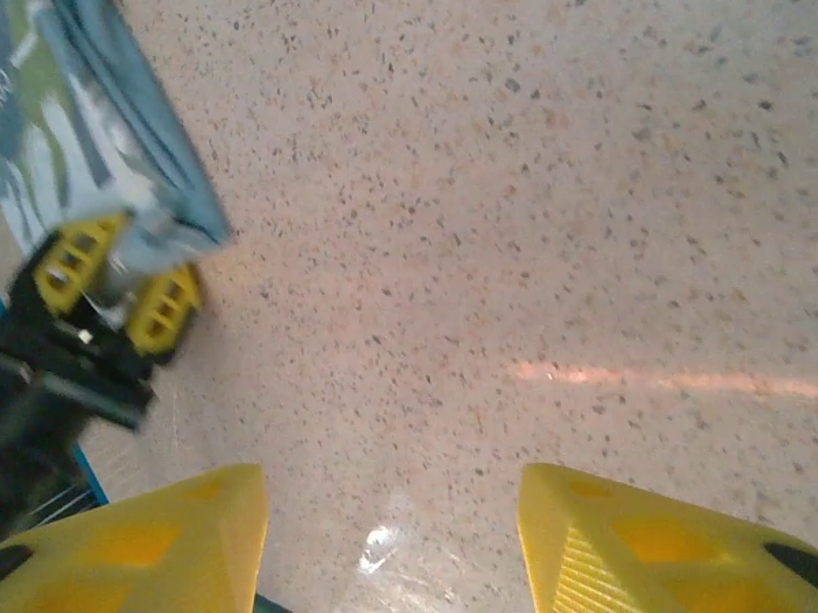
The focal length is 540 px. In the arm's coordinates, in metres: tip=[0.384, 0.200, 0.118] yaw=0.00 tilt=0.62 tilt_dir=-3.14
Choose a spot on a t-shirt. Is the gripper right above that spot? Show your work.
T-shirt: pixel (53, 122)
Where the gripper would land: (585, 276)
Gap right in the picture ≈ -0.272 m
Gap up in the picture ≈ 0.031 m
Picture right, in the arm's axes = (cos(yaw), sin(yaw)) = (cos(0.00), sin(0.00)) = (1.000, 0.000)
Picture up, in the arm's axes = (-sin(yaw), cos(yaw)) = (0.000, 1.000)
Move = gap right × picture right + gap up × picture up = -0.272 × (1.000, 0.000) + 0.031 × (0.000, 1.000) = (-0.272, 0.031) m
Goal = tip + move = (0.384, 0.200) + (-0.272, 0.031) = (0.112, 0.231) m
Distance to move = √((-0.272)² + 0.031²) = 0.274 m
Lined up (within 0.02 m)? 0.274 ≥ 0.02, so no
